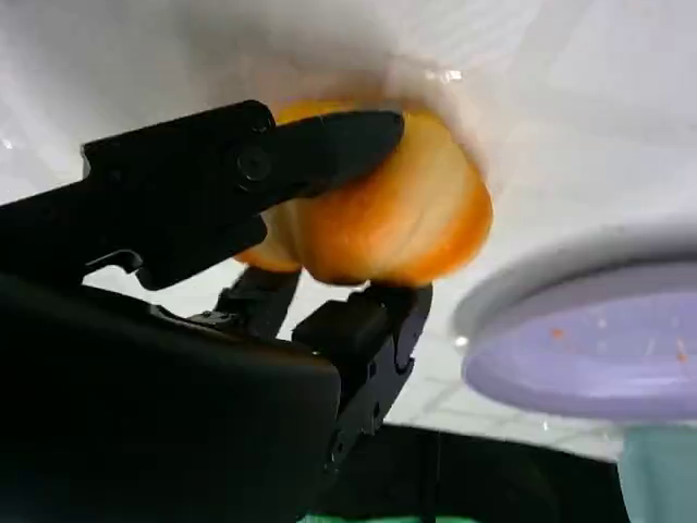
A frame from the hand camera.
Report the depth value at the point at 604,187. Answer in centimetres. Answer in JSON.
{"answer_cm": 15.5}
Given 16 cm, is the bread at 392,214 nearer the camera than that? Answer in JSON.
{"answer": true}
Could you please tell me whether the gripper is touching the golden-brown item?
Yes, the black gripper is touching it.
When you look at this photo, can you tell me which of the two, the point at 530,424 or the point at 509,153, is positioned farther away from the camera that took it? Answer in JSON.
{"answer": "point at 530,424"}
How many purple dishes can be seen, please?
There is one purple dish.
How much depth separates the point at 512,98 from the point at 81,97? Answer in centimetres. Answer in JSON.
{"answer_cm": 2.1}
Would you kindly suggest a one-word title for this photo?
Grasping
